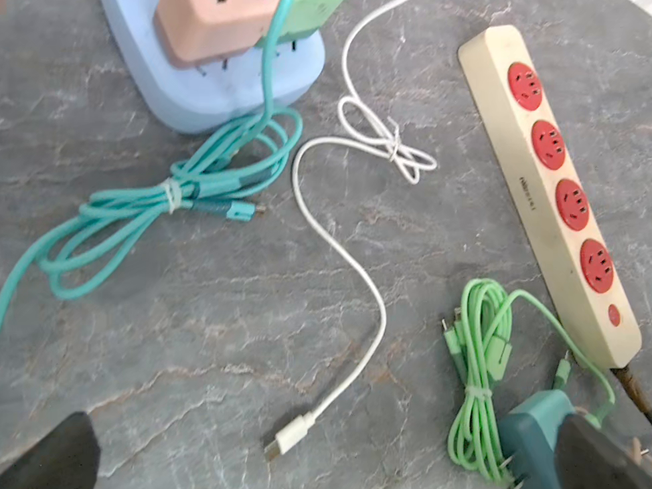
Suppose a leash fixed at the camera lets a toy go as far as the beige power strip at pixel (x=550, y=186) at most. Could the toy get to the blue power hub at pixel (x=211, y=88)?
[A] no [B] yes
[B]
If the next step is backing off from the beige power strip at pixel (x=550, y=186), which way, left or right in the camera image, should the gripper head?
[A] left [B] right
[A]
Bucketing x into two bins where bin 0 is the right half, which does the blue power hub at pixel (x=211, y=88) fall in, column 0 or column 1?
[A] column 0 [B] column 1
[B]
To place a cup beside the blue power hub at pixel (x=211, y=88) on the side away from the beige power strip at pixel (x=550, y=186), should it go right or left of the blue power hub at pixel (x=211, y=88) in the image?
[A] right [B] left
[B]
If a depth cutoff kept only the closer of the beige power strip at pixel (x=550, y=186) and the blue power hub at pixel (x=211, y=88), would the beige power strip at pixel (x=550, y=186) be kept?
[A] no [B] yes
[A]
